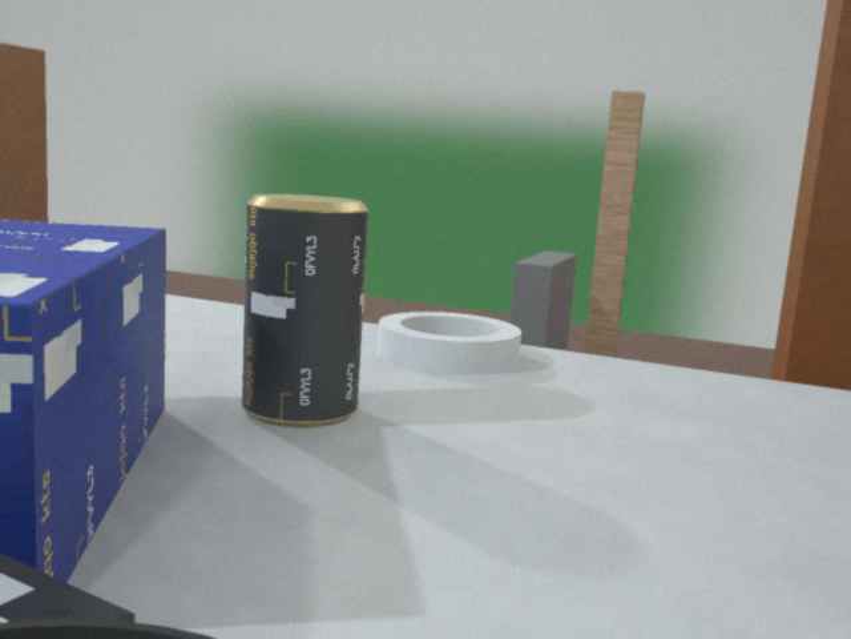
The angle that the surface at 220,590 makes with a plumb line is 90°.
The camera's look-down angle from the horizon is 11°.
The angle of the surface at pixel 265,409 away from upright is 0°.
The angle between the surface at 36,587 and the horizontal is 0°.
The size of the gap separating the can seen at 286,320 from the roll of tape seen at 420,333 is 9.8 centimetres.
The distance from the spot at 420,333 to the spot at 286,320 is 17.8 centimetres.
